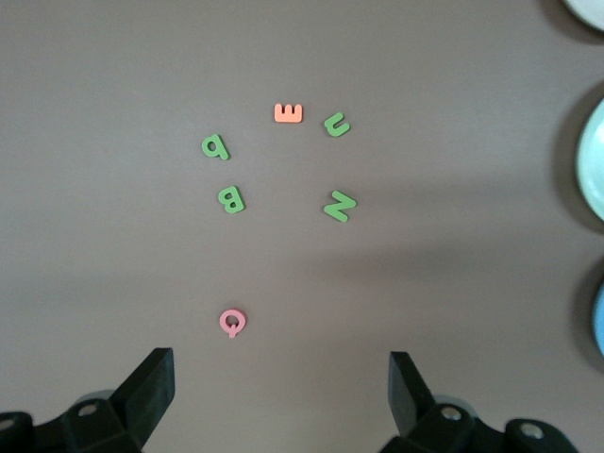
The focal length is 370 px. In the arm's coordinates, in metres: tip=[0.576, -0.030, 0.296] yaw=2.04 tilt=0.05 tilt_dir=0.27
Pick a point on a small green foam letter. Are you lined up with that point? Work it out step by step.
Small green foam letter: at (229, 197)
Going straight down, the gripper lands at: (299, 248)
Offset right in the image ~ -0.085 m
Offset up in the image ~ 0.065 m
Image right, in the arm's axes = (cos(yaw), sin(yaw)) = (cos(2.04), sin(2.04)) = (-0.452, 0.892)
Image up, in the arm's axes = (-sin(yaw), cos(yaw)) = (-0.892, -0.452)
Move = offset right * image right + offset up * image up = -0.085 * (-0.452, 0.892) + 0.065 * (-0.892, -0.452) = (-0.020, -0.105) m
Target = tip + move = (0.576, -0.030) + (-0.020, -0.105) = (0.556, -0.135) m
Length of the move = sqrt((-0.020)**2 + (-0.105)**2) = 0.107 m
Lined up (within 0.02 m)? 0.107 >= 0.02, so no
